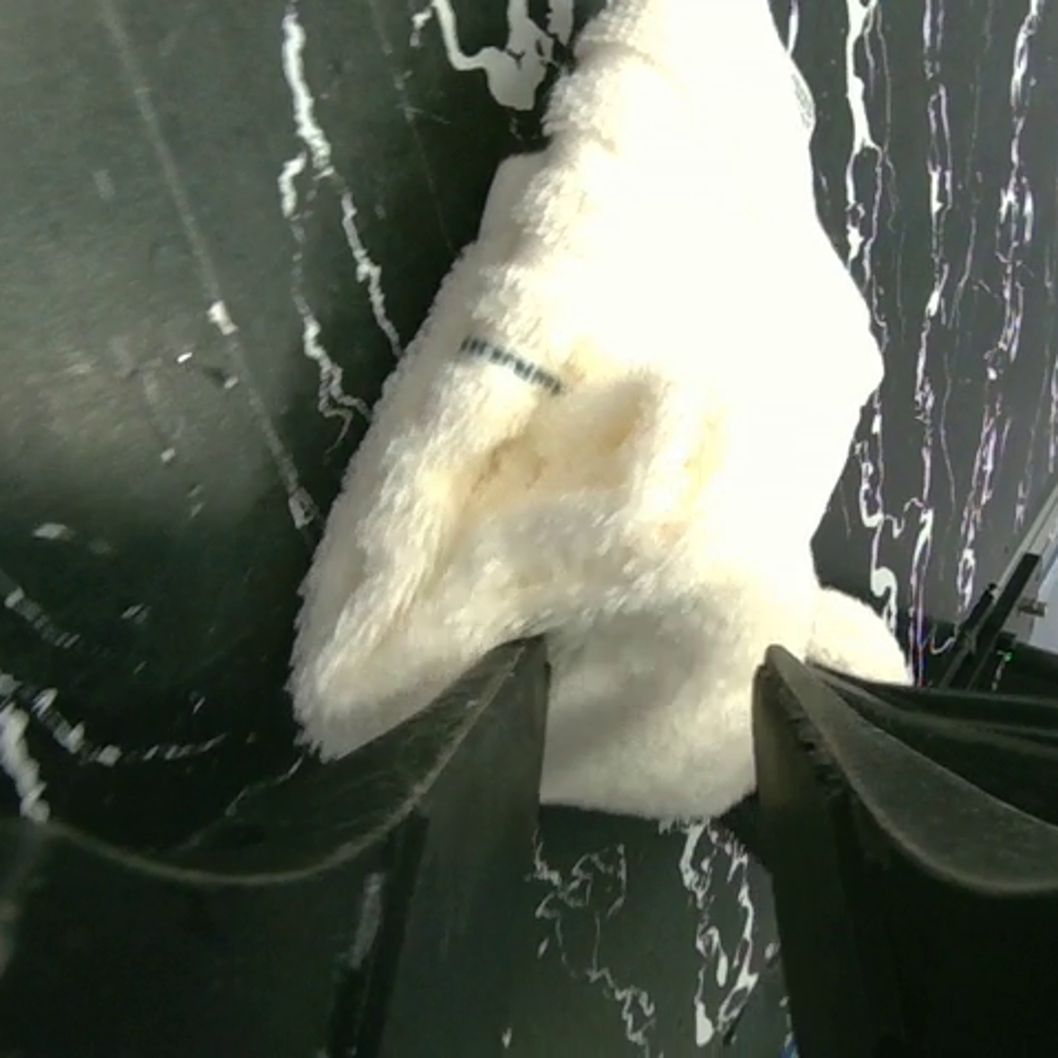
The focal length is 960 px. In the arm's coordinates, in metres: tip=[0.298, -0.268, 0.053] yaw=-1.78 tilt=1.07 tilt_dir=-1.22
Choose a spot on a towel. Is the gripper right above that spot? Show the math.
Towel: pixel (598, 463)
Going straight down, the gripper lands at: (621, 651)
Error right in the image: about -0.002 m
Error up in the image: about 0.030 m
Image right, in the arm's axes = (cos(yaw), sin(yaw)) = (cos(-1.78), sin(-1.78)) = (-0.208, -0.978)
Image up, in the arm's axes = (-sin(yaw), cos(yaw)) = (0.978, -0.208)
Move = error right * image right + error up * image up = -0.002 * (-0.208, -0.978) + 0.030 * (0.978, -0.208) = (0.030, -0.004) m
New position = tip + move = (0.298, -0.268) + (0.030, -0.004) = (0.328, -0.272) m
Length of the move = sqrt(0.030^2 + (-0.004)^2) = 0.030 m
Lined up (within 0.02 m)? 0.030 >= 0.02, so no
